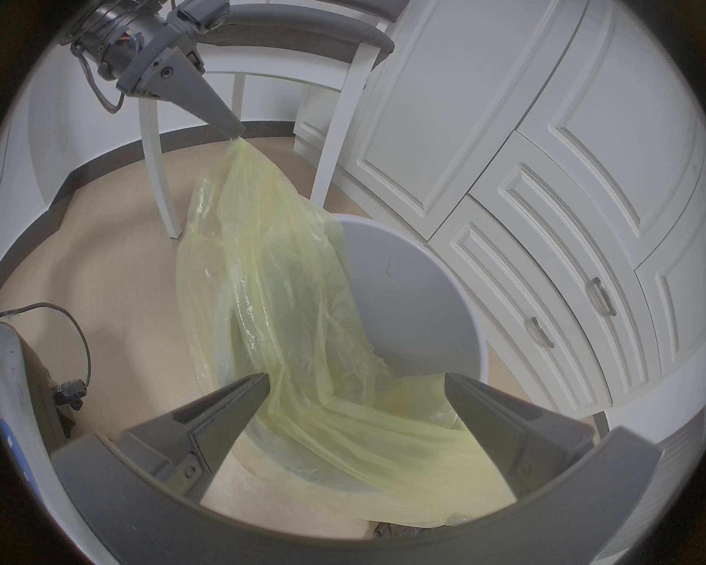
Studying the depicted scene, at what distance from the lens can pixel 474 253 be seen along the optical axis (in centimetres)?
44.1

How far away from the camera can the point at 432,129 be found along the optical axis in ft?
1.230

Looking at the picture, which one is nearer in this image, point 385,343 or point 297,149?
point 385,343

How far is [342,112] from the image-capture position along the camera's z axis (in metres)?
0.200

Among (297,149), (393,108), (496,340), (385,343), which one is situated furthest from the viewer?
(297,149)

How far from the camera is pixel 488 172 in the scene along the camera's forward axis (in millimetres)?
332

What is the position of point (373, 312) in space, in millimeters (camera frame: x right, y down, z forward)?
(31, 45, 289)

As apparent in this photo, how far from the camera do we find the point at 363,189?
619mm

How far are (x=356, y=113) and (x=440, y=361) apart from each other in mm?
702

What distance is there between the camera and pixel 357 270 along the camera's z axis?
0.244m

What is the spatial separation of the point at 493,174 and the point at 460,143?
106 millimetres

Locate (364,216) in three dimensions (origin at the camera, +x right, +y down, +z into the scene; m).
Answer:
(0.041, -0.235, 0.648)

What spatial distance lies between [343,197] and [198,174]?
0.545 meters

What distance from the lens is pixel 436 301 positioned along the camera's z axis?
0.215 m

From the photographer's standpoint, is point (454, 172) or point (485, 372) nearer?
point (485, 372)

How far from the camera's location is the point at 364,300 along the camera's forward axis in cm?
28.1

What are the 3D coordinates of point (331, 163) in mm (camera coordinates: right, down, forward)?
(-32, -181, 260)

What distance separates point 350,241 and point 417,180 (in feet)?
1.290

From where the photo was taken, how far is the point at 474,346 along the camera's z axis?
0.536 feet

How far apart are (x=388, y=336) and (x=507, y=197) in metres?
0.394

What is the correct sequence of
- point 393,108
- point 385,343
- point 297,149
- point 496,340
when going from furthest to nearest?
1. point 297,149
2. point 496,340
3. point 393,108
4. point 385,343

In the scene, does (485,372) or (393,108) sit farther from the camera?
(393,108)

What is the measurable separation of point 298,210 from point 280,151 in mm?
872
